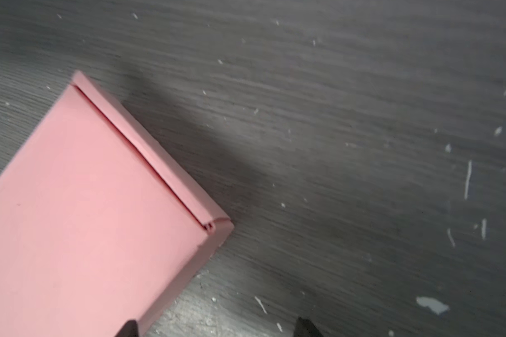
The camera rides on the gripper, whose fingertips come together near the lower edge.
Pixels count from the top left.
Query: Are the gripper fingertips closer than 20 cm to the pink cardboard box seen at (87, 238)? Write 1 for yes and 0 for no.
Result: 1
